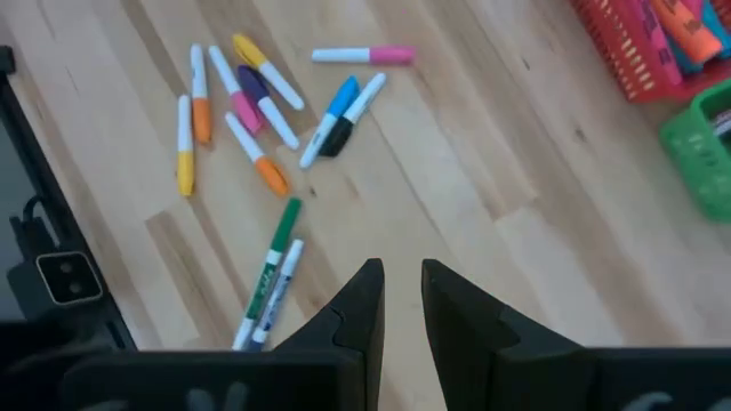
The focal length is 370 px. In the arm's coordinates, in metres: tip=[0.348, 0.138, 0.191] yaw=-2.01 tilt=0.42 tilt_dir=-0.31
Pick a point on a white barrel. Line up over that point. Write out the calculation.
White barrel: at (280, 285)
Where the gripper would land: (393, 242)
Offset right in the image ≈ -0.093 m
Offset up in the image ≈ -0.036 m
Image right, in the arm's axes = (cos(yaw), sin(yaw)) = (cos(-2.01), sin(-2.01)) = (-0.425, -0.905)
Image up, in the arm's axes = (-sin(yaw), cos(yaw)) = (0.905, -0.425)
Move = offset right × image right + offset up × image up = -0.093 × (-0.425, -0.905) + (-0.036) × (0.905, -0.425) = (0.007, 0.099) m
Target = tip + move = (0.348, 0.138) + (0.007, 0.099) = (0.355, 0.237) m
Distance to move = √(0.007² + 0.099²) = 0.099 m
Lined up before the move (within 0.02 m)? 0.099 ≥ 0.02, so no
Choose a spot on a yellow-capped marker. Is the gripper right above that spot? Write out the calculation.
Yellow-capped marker: at (184, 142)
Where the gripper would land: (393, 242)
Offset right in the image ≈ -0.179 m
Offset up in the image ≈ 0.084 m
Image right, in the arm's axes = (cos(yaw), sin(yaw)) = (cos(-2.01), sin(-2.01)) = (-0.425, -0.905)
Image up, in the arm's axes = (-sin(yaw), cos(yaw)) = (0.905, -0.425)
Move = offset right × image right + offset up × image up = -0.179 × (-0.425, -0.905) + 0.084 × (0.905, -0.425) = (0.152, 0.126) m
Target = tip + move = (0.348, 0.138) + (0.152, 0.126) = (0.500, 0.264) m
Distance to move = √(0.152² + 0.126²) = 0.197 m
Lined up (within 0.02 m)? 0.197 ≥ 0.02, so no
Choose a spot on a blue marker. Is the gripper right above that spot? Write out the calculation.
Blue marker: at (339, 101)
Where the gripper would land: (393, 242)
Offset right in the image ≈ -0.046 m
Offset up in the image ≈ 0.119 m
Image right, in the arm's axes = (cos(yaw), sin(yaw)) = (cos(-2.01), sin(-2.01)) = (-0.425, -0.905)
Image up, in the arm's axes = (-sin(yaw), cos(yaw)) = (0.905, -0.425)
Move = offset right × image right + offset up × image up = -0.046 × (-0.425, -0.905) + 0.119 × (0.905, -0.425) = (0.127, -0.009) m
Target = tip + move = (0.348, 0.138) + (0.127, -0.009) = (0.475, 0.129) m
Distance to move = √(0.127² + (-0.009)²) = 0.127 m
Lined up (within 0.02 m)? 0.127 ≥ 0.02, so no
